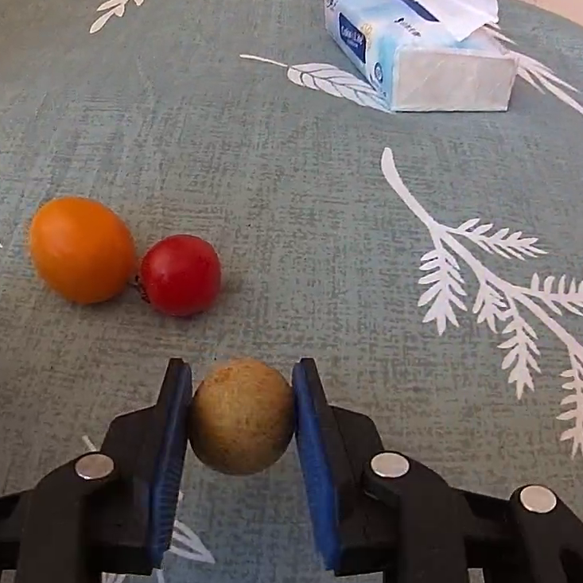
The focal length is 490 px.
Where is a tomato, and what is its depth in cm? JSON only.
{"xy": [183, 267], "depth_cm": 16.7}
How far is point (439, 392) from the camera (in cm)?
15.7
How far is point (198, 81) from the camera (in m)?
0.289
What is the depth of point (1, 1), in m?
0.405
